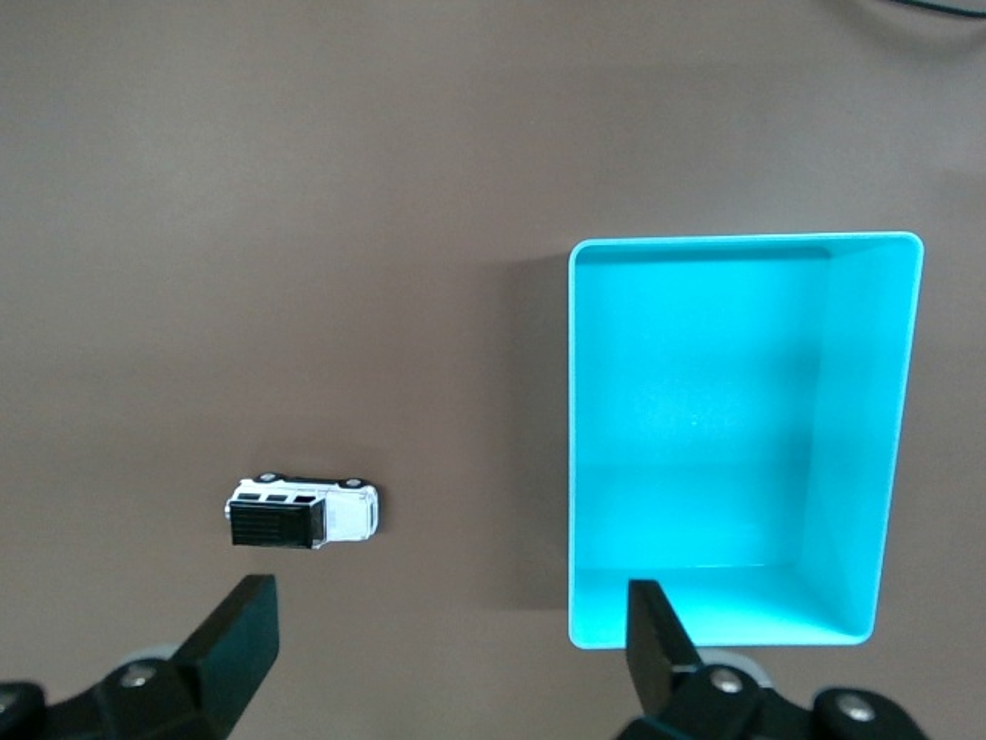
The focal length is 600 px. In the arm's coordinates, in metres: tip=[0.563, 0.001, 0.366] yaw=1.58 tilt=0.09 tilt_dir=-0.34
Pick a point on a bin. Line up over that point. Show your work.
Bin: pixel (740, 447)
Going straight down, the gripper lands at: (493, 356)
Error right in the image ~ 0.222 m
Error up in the image ~ -0.086 m
Image right, in the arm's axes = (cos(yaw), sin(yaw)) = (cos(1.58), sin(1.58)) = (-0.009, 1.000)
Image up, in the arm's axes = (-sin(yaw), cos(yaw)) = (-1.000, -0.009)
Move = error right * image right + error up * image up = 0.222 * (-0.009, 1.000) + (-0.086) * (-1.000, -0.009) = (0.084, 0.223) m
Target = tip + move = (0.563, 0.001) + (0.084, 0.223) = (0.647, 0.224) m
Distance to move = sqrt(0.084**2 + 0.223**2) = 0.238 m
Already lined up (within 0.02 m)? 0.238 >= 0.02, so no
